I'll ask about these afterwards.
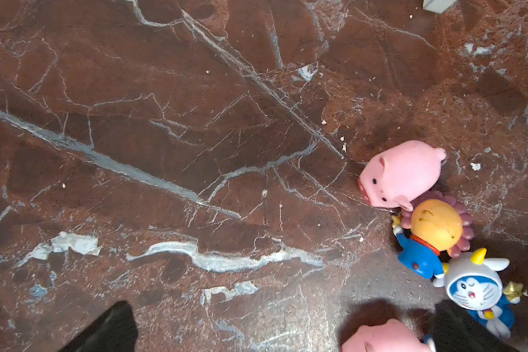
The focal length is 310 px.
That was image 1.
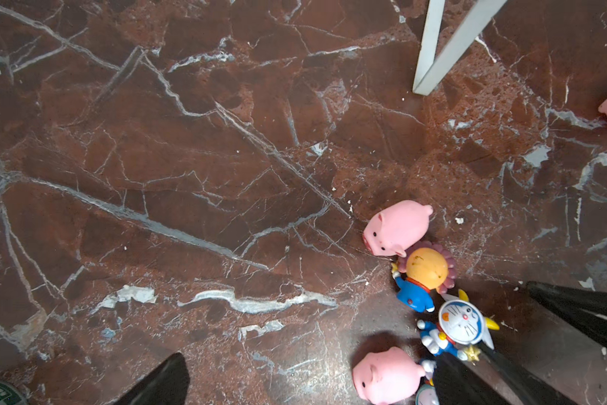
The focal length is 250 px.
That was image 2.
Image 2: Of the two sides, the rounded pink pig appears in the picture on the right.
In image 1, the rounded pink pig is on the right.
